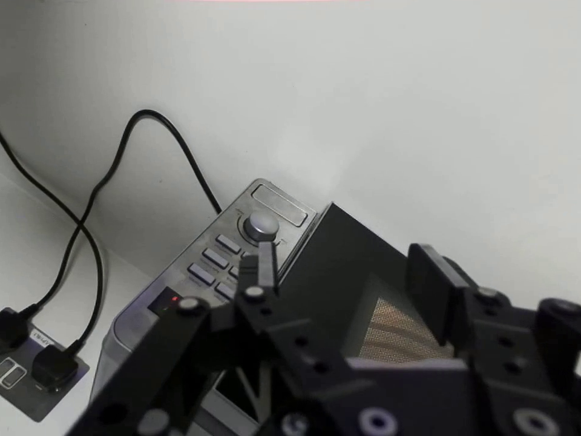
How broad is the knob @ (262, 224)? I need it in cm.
I'd estimate 3.4 cm.
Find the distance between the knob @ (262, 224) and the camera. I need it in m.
0.386 m or so.
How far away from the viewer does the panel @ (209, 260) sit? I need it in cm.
I'd say 34.8 cm.
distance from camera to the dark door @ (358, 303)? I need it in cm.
Approximately 37.1 cm.
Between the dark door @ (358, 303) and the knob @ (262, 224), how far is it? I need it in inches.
They're about 4.4 in apart.
